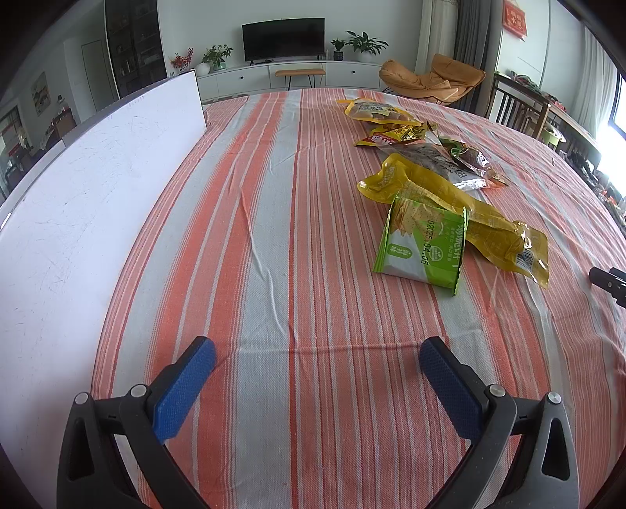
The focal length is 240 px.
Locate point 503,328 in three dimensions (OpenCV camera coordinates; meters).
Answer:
(0.114, 0.036, 0.111)

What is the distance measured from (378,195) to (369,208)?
0.040 feet

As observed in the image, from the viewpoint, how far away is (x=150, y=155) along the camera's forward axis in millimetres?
163

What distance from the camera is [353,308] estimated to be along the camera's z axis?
0.123 metres

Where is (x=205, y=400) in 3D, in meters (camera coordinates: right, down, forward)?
(-0.052, 0.062, 0.094)

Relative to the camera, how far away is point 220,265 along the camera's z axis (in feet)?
0.462

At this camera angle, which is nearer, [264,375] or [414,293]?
[264,375]

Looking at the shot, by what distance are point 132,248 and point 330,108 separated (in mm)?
334

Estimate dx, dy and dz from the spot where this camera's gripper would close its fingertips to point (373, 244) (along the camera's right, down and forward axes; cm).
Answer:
(3.7, -5.0, 1.9)

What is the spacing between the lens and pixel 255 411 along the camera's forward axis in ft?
0.302

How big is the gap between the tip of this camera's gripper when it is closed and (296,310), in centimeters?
1.8

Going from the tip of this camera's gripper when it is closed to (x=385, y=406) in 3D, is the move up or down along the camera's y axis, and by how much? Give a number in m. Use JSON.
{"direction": "down", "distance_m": 0.027}

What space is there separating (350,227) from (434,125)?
0.253 meters

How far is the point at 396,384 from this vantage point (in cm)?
9.9

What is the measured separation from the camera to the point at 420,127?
0.242 m

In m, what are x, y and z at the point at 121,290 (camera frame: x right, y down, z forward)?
(-0.136, 0.015, 0.128)

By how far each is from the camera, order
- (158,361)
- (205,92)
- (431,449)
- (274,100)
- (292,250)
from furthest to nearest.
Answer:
(205,92) → (274,100) → (292,250) → (158,361) → (431,449)

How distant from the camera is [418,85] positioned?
4.150 ft

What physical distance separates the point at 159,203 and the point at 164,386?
181 millimetres

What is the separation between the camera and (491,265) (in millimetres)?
140

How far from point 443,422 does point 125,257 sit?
22.8 cm

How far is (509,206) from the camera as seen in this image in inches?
7.25

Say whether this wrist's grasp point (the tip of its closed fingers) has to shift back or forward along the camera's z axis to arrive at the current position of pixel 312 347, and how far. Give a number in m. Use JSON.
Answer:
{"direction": "back", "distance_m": 0.019}

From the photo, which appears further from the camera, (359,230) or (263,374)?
(359,230)

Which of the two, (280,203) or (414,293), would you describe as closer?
(414,293)

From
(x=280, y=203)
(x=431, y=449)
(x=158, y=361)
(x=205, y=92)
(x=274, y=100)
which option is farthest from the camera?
(x=205, y=92)

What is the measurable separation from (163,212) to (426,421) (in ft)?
0.772
